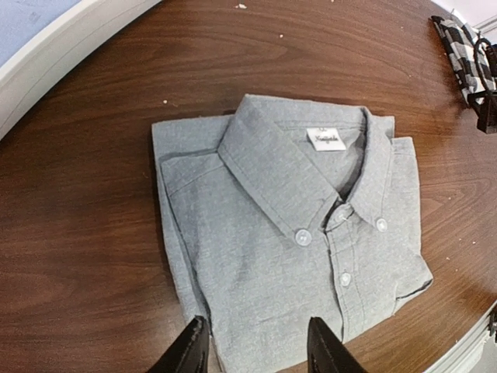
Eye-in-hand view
TCP to the grey cloth near (x=285, y=232) along tool axis: 94 millimeters
lateral gap to the grey cloth near (x=285, y=232): right by 20 millimeters
